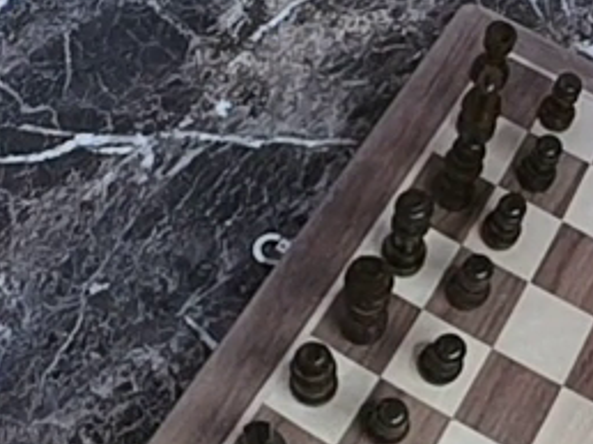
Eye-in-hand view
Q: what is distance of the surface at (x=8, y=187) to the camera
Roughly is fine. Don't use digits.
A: thirty-four centimetres
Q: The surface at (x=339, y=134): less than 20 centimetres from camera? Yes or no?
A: no
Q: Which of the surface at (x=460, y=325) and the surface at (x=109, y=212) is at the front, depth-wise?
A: the surface at (x=460, y=325)
